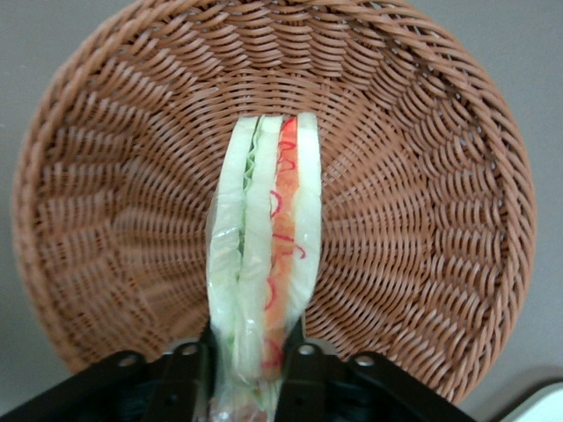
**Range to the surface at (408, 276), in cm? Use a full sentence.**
Along the camera's viewing axis, the surface at (408, 276) is 23.2 cm out.

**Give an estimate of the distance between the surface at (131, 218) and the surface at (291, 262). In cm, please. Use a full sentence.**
The 3D distance between the surface at (131, 218) and the surface at (291, 262) comes to 15.1 cm.

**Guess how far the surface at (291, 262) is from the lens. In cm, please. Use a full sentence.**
The camera sees the surface at (291, 262) at a depth of 13.1 cm.

